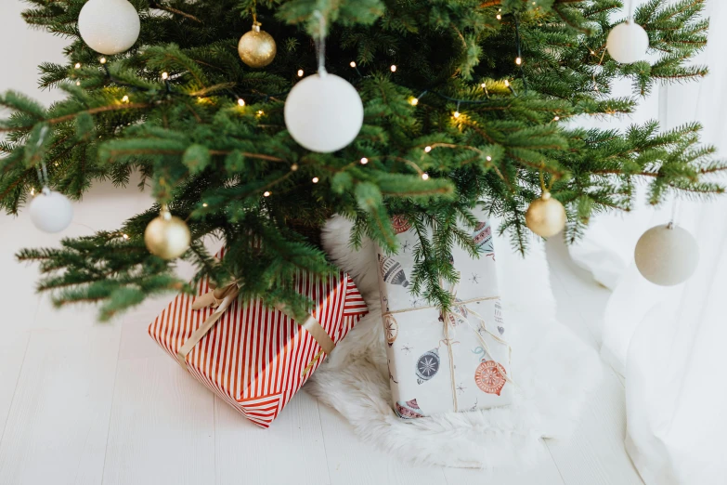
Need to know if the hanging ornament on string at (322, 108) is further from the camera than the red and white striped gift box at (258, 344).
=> no
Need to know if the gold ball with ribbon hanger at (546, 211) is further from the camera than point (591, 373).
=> no
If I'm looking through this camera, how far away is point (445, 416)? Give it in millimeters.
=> 1388 mm
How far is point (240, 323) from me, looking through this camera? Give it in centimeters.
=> 137.2 cm
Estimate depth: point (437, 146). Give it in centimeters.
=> 109.4 cm
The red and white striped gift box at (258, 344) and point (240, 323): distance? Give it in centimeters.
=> 5.2 cm
